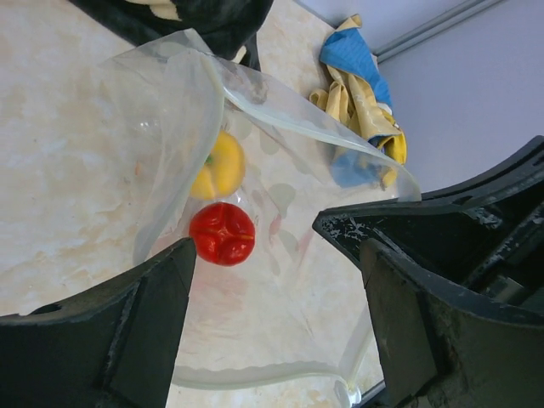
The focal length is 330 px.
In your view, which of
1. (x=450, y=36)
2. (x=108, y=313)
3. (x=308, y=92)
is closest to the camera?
(x=108, y=313)

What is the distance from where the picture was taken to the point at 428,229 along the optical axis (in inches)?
6.29

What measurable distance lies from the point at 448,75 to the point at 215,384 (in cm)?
78.1

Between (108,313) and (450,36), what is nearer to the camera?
(108,313)

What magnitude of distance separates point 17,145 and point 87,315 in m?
0.283

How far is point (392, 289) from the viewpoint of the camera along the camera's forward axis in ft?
0.353

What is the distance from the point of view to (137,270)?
4.17 inches

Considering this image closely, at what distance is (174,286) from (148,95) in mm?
305

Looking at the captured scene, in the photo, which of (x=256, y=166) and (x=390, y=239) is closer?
(x=390, y=239)

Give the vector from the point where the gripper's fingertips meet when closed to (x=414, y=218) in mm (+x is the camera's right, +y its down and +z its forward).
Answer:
(67, -12, 13)

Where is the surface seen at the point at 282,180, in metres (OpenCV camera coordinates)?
(0.009, -0.036, 0.499)

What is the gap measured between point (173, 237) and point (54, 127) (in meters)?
0.150

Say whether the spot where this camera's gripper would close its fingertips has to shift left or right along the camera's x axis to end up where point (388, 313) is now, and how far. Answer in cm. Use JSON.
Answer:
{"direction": "right", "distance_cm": 3.7}

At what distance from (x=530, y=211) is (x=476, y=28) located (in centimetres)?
77.2

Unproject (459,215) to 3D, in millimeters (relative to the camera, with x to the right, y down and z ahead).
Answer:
(83, 5, 149)

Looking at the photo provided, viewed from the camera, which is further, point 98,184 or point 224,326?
point 224,326

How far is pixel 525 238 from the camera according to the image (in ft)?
0.430

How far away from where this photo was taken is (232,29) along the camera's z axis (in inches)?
15.58

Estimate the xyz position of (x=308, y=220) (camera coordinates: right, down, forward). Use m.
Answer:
(0.051, 0.025, 0.523)

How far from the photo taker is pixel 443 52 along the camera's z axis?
0.761 m

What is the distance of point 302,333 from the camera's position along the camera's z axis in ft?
1.542

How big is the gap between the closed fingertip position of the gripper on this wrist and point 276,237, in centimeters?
32.1

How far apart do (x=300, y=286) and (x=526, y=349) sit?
447 mm

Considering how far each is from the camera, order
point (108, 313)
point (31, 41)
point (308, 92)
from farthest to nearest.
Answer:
point (308, 92)
point (31, 41)
point (108, 313)

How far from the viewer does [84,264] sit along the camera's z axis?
29.5cm

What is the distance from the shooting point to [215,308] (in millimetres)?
381

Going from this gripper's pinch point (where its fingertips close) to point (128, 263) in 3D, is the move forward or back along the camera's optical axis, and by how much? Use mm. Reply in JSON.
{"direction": "forward", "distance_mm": 173}
